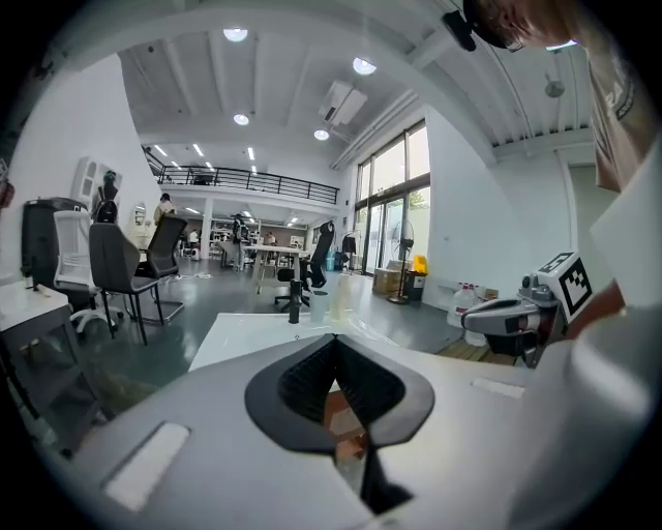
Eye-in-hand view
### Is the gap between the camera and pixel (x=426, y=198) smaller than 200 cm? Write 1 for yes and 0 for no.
0

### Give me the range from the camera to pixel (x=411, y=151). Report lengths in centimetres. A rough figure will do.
336 cm

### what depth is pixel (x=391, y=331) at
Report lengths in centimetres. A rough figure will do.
150 cm

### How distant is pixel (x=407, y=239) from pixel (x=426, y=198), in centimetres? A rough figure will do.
145 cm

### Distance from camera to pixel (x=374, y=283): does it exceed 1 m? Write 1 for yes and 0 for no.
1

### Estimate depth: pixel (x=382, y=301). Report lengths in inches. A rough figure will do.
99 in

